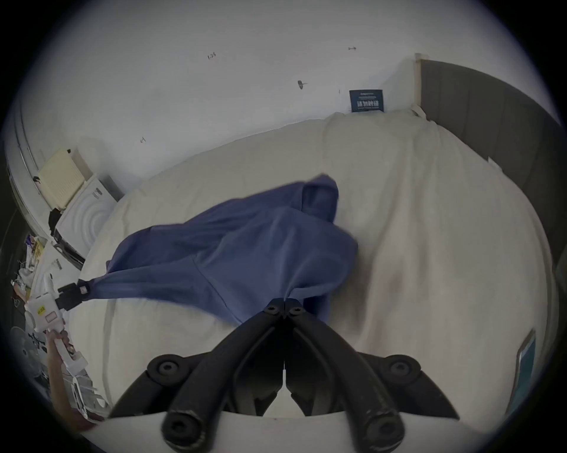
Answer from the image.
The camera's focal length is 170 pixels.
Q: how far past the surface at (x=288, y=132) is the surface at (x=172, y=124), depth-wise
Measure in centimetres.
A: Around 9.8 centimeters, I think.
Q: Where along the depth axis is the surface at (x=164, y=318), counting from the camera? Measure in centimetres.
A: About 22.3 centimeters from the camera.
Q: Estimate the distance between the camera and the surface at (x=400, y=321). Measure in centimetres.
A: Estimated at 14.3 centimeters.
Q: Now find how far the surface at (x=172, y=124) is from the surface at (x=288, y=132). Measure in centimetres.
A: The distance is about 67.1 centimeters.
